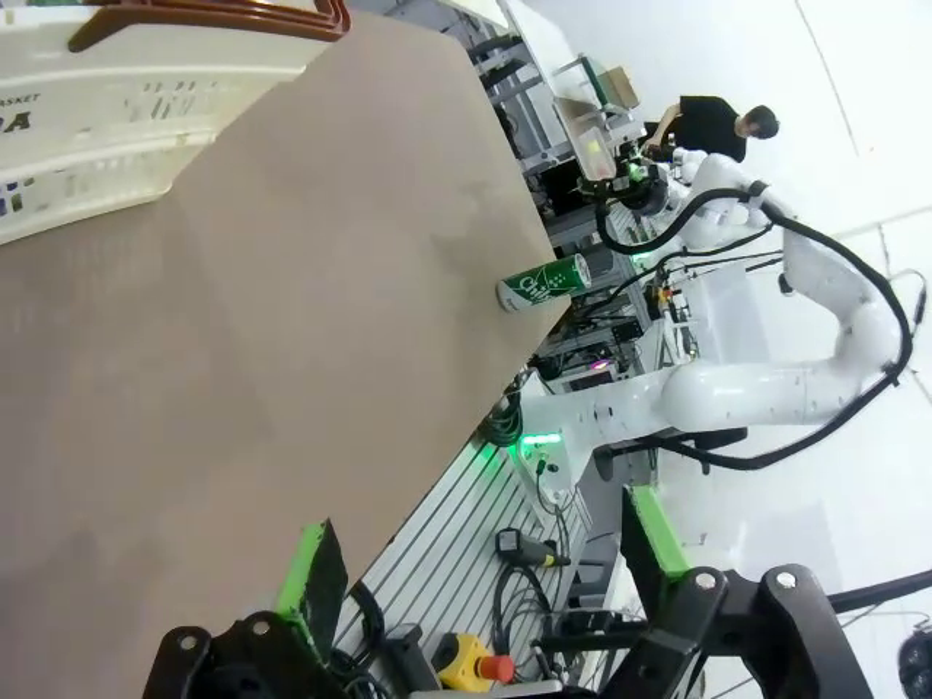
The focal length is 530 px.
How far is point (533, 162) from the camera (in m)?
2.76
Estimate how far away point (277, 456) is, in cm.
38.7
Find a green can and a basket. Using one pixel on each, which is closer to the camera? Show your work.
Green can: at (551, 280), depth ~ 73.8 cm
Basket: at (73, 188), depth ~ 23.5 cm
Comparison: 23.5 < 73.8
Answer: basket
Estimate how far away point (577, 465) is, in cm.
97.7
